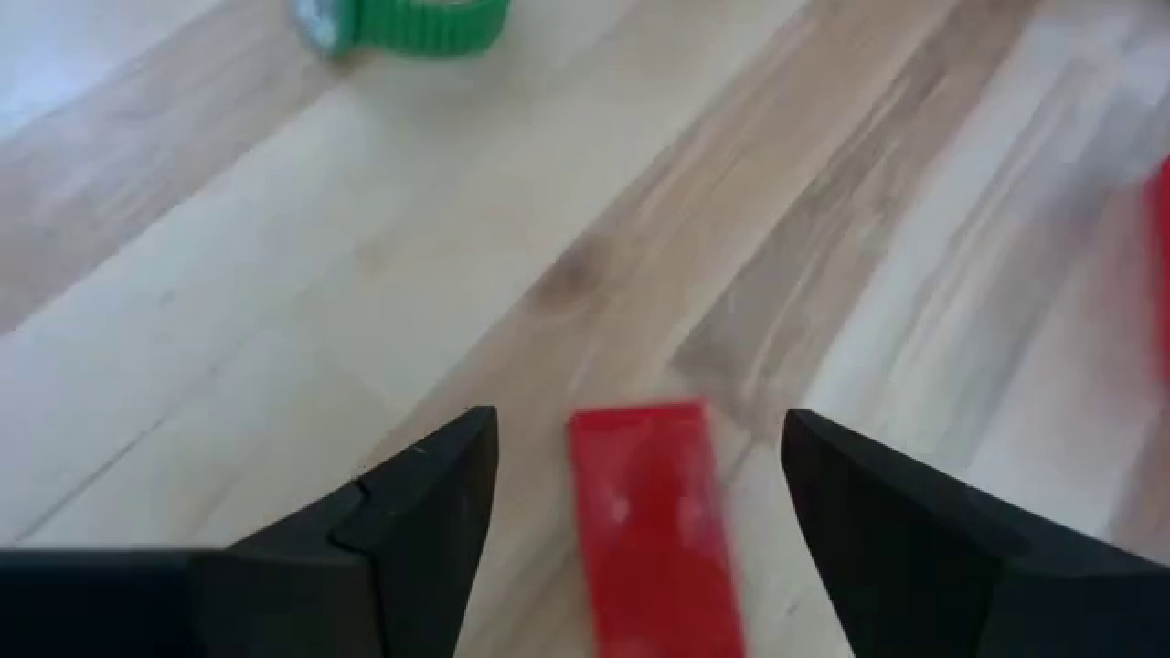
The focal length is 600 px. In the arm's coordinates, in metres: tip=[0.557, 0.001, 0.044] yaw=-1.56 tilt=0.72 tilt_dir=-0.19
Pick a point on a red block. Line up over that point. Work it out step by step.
Red block: at (653, 521)
Where the gripper would land: (595, 464)
Gap right in the picture ≈ 0.016 m
Gap up in the picture ≈ -0.014 m
Picture right, in the arm's axes = (cos(yaw), sin(yaw)) = (cos(-1.56), sin(-1.56)) = (0.011, -1.000)
Picture up, in the arm's axes = (-sin(yaw), cos(yaw)) = (1.000, 0.011)
Move = gap right * picture right + gap up * picture up = 0.016 * (0.011, -1.000) + (-0.014) * (1.000, 0.011) = (-0.014, -0.016) m
Goal = tip + move = (0.557, 0.001) + (-0.014, -0.016) = (0.543, -0.015) m
Length of the move = sqrt((-0.014)^2 + (-0.016)^2) = 0.021 m
Lined up before moving (within 0.02 m)? 0.021 >= 0.02, so no
